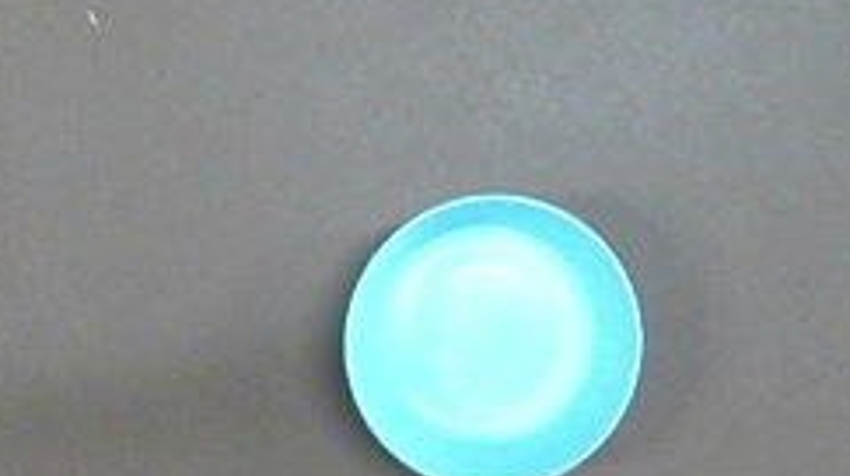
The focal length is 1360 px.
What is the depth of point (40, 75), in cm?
56.7
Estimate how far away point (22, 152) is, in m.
0.572
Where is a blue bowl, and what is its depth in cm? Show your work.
Position in the image: (494, 348)
Endpoints: (341, 343), (645, 343)
Apparent size = 645 − 341 = 304 px
Actual size ≈ 12.4 cm
Depth = focal length × actual size ÷ apparent size = 1360 × 12.4 ÷ 304 = 55.5 cm
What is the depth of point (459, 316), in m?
0.572
